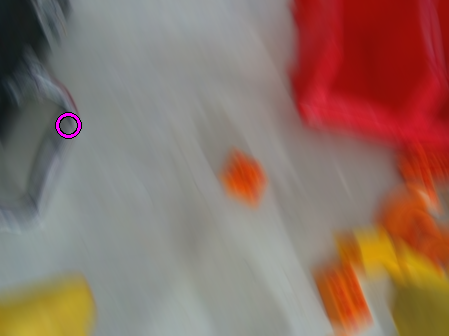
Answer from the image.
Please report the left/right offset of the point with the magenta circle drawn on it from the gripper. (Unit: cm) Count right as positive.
-13.0
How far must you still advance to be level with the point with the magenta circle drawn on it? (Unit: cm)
15.5
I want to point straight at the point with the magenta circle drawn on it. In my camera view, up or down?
up
